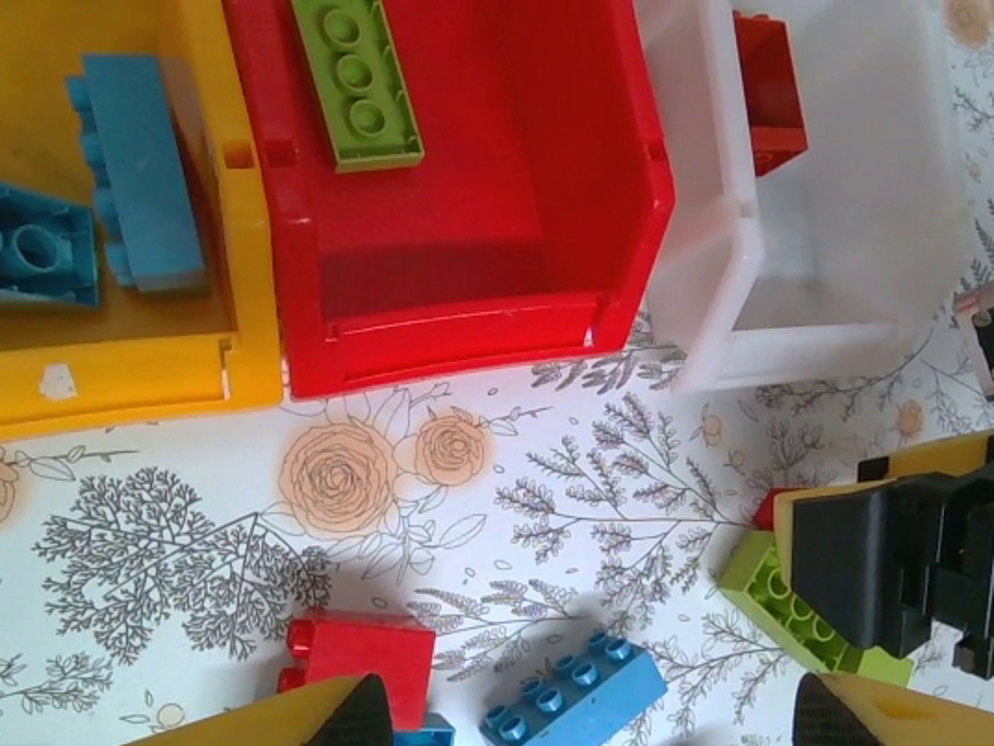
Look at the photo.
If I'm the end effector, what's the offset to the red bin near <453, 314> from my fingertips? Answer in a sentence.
Travel 4.2 centimetres left, 0.9 centimetres up and 15.5 centimetres forward.
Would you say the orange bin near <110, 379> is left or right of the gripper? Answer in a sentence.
I'm going with left.
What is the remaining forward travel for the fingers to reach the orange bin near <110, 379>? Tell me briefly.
About 11.2 centimetres along the axis.
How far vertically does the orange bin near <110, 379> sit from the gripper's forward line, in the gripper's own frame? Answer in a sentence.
Go 0.3 centimetres up.
